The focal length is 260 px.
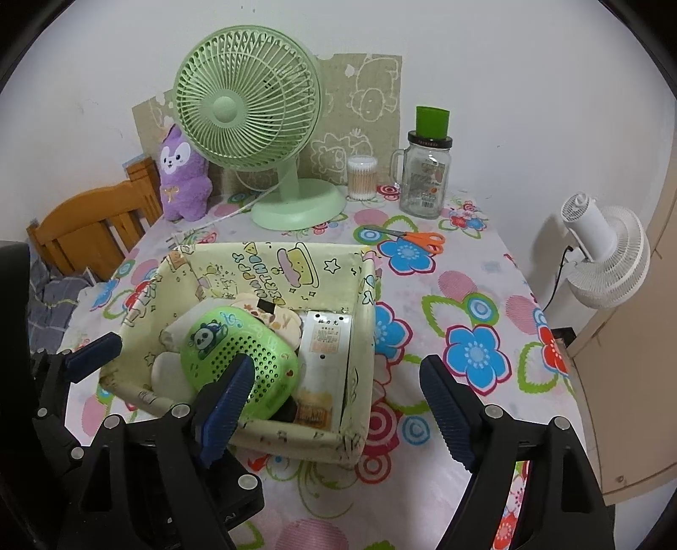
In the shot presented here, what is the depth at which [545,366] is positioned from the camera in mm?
214

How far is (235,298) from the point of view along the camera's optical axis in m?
0.263

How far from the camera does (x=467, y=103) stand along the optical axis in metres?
0.371

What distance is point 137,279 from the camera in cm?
35.3

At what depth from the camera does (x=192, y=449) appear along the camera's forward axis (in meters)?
0.059

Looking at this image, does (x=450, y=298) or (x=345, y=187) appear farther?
(x=345, y=187)

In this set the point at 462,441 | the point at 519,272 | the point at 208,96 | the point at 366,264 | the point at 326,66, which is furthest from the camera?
the point at 326,66

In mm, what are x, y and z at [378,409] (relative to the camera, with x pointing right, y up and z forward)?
(38, -105, 210)

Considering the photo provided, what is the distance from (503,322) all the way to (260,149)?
0.367 m

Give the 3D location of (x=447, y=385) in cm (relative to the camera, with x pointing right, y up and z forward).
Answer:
(4.2, -3.6, 8.8)

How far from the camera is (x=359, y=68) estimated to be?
0.348 metres

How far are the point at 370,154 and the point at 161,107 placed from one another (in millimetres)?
484

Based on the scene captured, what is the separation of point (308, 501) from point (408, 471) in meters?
0.084

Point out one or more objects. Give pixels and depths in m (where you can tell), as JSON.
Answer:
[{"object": "white fan", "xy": [605, 257]}, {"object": "speaker", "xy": [272, 358], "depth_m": 0.185}]

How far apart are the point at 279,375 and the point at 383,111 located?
48.4 cm

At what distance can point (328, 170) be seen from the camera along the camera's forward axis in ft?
1.667

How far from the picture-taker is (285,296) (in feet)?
0.825

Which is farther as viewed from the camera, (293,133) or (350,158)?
(350,158)
